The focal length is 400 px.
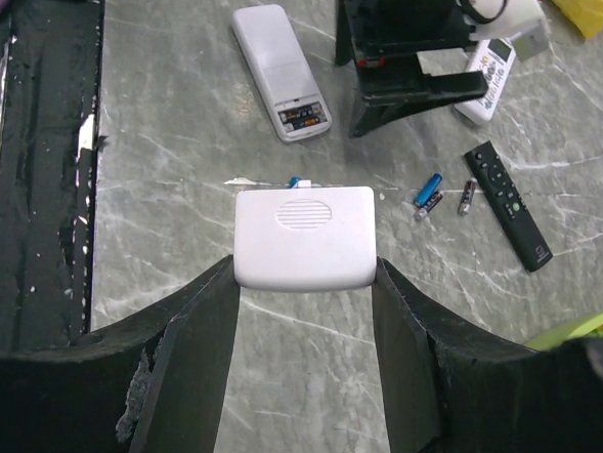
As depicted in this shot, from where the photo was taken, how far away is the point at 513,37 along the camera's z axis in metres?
0.308

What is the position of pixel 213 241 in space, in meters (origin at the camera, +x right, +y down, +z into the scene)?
(-0.073, 0.012, 0.341)

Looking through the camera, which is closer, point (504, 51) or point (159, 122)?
point (159, 122)

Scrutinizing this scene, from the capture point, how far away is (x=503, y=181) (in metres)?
0.436

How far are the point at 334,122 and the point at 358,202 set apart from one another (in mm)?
277

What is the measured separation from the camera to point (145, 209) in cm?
32.9

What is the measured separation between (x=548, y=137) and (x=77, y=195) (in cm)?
52.6

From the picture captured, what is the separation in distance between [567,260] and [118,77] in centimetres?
51.6

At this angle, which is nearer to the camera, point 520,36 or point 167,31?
point 520,36

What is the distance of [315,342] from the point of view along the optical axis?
0.352 m

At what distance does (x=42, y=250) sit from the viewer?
0.300m

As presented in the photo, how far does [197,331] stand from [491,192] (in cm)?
41.2

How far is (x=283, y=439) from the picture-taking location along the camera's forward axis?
329mm

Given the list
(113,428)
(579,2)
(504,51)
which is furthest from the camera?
(579,2)

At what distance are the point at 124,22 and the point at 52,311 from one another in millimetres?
248

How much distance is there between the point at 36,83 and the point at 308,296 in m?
0.279

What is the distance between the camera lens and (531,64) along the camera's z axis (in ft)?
1.678

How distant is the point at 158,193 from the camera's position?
0.335 metres

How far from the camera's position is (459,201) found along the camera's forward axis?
43.0 cm

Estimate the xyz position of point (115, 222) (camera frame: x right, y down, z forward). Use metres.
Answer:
(-0.146, -0.003, 0.321)

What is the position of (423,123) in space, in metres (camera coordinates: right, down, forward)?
(0.134, -0.113, 0.435)

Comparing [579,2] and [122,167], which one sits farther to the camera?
[579,2]

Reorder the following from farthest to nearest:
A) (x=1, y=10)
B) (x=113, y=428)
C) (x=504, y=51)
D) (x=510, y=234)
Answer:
(x=504, y=51) → (x=510, y=234) → (x=1, y=10) → (x=113, y=428)
